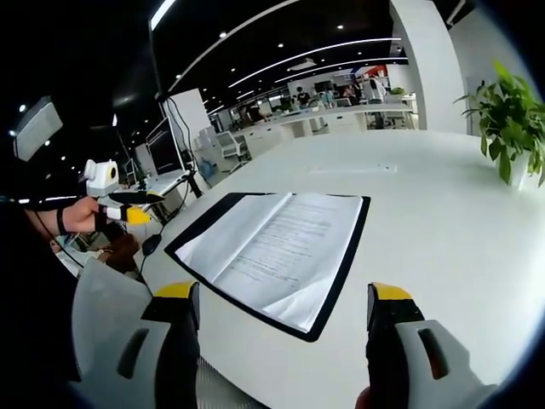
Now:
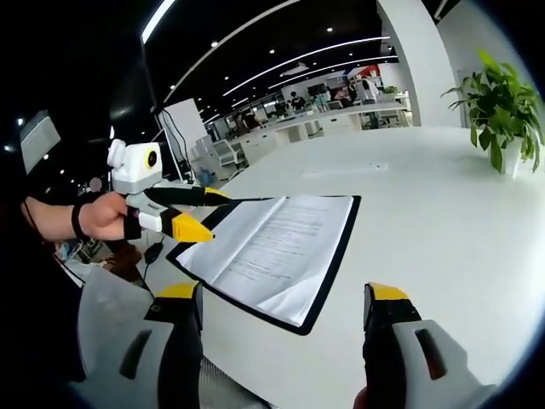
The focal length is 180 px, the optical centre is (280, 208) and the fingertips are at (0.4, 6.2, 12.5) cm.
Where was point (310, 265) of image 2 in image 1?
[318, 267]
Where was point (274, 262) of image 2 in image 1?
[281, 263]
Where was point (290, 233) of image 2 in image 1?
[297, 232]
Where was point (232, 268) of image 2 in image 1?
[234, 267]
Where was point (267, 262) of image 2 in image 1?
[273, 262]
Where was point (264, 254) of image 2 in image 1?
[269, 253]
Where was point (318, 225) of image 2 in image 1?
[326, 225]
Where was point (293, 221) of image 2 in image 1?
[300, 220]
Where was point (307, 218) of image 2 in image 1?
[315, 217]
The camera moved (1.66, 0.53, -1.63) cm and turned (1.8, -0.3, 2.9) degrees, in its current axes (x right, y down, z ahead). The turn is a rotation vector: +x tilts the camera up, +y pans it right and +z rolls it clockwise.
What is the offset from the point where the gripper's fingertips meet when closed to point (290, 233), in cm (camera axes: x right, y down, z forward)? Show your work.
Same point in image 1: (297, 232)
Lens distortion: small
Without the rotation = (297, 232) rotated by (-1.8, 0.3, -2.9) degrees = (299, 237)
Parallax in x = 299 - 290 = 9 px, too small to triangulate
Depth: about 35.1 cm
Right of the camera: about 2.1 cm
Down from the camera: about 4.9 cm
Offset = (right, down, depth) - fingertips = (2.1, 4.9, 35.1) - (0.4, 6.2, 12.5) = (1.7, -1.3, 22.6) cm
Between the fingers? no
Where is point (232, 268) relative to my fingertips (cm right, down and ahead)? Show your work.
Same point in image 1: (234, 267)
Lens distortion: small
Without the rotation = (234, 267) rotated by (-1.8, 0.3, -2.9) degrees = (238, 276)
Parallax in y = 276 - 268 = 8 px, too small to triangulate
Depth: about 31.7 cm
Right of the camera: about -9.0 cm
Down from the camera: about 11.4 cm
Offset = (right, down, depth) - fingertips = (-9.0, 11.4, 31.7) - (0.4, 6.2, 12.5) = (-9.4, 5.2, 19.2) cm
Between the fingers? no
